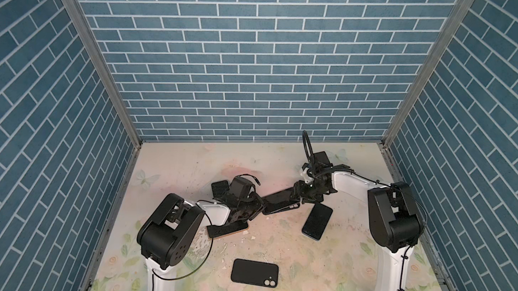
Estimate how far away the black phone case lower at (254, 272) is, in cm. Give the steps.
Physical size ≈ 15.3 cm
Endpoints: (231, 269), (278, 276)
Size in pixels = √((278 − 231)² + (276 − 269)²) = 48 px
Focal length ≈ 260 px
Distance = focal length × physical size / size in pixels = 260 × 15.3 / 48 = 82.9 cm
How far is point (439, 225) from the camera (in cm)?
93.5
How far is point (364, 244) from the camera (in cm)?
92.4
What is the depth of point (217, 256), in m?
0.89
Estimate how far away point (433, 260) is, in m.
0.91
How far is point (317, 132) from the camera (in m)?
1.24
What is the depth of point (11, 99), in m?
0.61
